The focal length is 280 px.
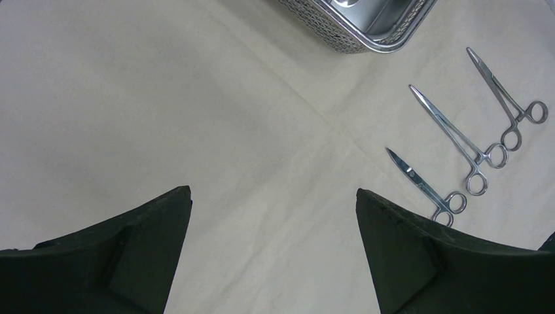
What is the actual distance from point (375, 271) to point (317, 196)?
0.178m

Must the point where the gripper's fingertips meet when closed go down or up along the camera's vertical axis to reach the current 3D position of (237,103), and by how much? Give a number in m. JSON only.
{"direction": "up", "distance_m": 0.069}

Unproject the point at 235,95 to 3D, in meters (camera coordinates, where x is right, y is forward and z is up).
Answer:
(-0.038, 0.260, 0.058)

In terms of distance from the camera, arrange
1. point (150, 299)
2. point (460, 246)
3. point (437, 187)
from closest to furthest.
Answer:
point (460, 246) < point (150, 299) < point (437, 187)

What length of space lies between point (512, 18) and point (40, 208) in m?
0.501

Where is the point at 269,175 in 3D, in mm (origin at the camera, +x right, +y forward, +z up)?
(-7, 282, -17)

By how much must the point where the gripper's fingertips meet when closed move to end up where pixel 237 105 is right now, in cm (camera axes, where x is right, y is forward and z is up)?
(-3.5, 11.2, 6.7)

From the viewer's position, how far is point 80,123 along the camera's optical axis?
239mm

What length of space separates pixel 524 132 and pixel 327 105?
0.252 m

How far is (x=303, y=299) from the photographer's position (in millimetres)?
319

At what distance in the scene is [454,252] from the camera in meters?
0.067

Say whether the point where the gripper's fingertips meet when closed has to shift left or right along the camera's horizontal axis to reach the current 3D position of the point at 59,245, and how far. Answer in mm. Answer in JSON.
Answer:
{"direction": "left", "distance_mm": 53}

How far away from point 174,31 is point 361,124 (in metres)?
0.195

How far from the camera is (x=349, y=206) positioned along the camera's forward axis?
307 mm

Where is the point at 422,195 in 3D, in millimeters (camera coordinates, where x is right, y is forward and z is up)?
(166, 322, -43)

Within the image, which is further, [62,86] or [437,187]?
[437,187]

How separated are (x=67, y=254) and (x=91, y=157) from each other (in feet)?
0.721

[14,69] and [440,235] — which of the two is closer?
[440,235]

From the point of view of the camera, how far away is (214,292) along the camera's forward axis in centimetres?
29.6

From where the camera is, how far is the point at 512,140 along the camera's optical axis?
33.2cm

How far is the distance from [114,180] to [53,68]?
10.3 centimetres

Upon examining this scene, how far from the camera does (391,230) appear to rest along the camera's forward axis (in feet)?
0.338

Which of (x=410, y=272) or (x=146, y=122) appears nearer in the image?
(x=410, y=272)

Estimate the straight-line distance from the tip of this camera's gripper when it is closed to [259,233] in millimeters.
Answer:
155

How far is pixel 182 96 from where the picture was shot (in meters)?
0.251

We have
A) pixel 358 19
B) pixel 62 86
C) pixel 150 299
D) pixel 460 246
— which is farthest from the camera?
pixel 358 19

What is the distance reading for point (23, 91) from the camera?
22.7 cm
